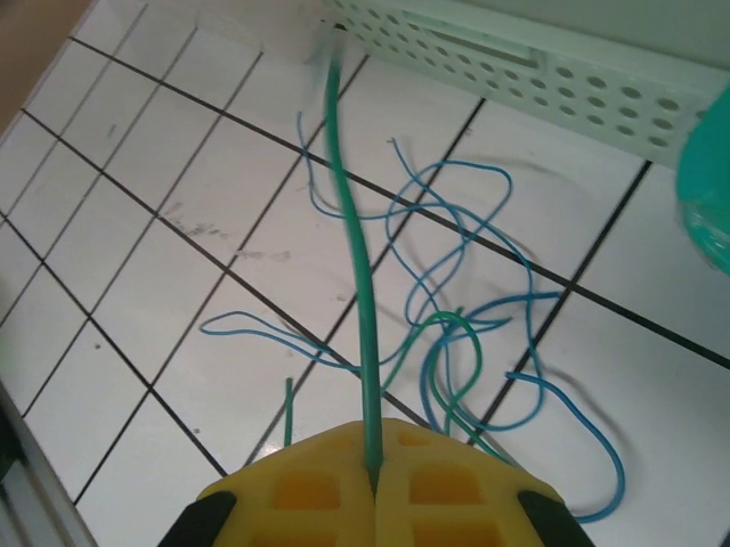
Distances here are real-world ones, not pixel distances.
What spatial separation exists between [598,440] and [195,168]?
33.3cm

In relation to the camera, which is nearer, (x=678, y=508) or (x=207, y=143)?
(x=678, y=508)

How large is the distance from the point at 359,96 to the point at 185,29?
228 millimetres

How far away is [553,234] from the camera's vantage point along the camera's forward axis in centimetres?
23.4

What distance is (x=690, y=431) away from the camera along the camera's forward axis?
0.189 m

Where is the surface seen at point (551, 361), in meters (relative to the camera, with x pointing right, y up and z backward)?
(0.091, -0.041, -0.218)

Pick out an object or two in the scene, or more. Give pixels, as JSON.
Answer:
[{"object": "green cable", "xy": [354, 251]}]

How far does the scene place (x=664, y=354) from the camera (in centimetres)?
20.0

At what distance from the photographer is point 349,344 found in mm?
264

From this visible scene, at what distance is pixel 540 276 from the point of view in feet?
0.759

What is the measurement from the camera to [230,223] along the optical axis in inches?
12.99

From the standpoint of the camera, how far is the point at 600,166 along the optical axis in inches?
9.22

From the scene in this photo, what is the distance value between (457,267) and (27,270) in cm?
40.6

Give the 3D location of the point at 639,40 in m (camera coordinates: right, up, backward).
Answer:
(0.146, 0.126, -0.237)

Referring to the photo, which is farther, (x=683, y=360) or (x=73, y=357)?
(x=73, y=357)

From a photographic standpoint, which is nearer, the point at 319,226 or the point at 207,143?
the point at 319,226

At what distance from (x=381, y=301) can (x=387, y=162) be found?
92 mm

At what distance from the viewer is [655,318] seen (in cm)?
20.6
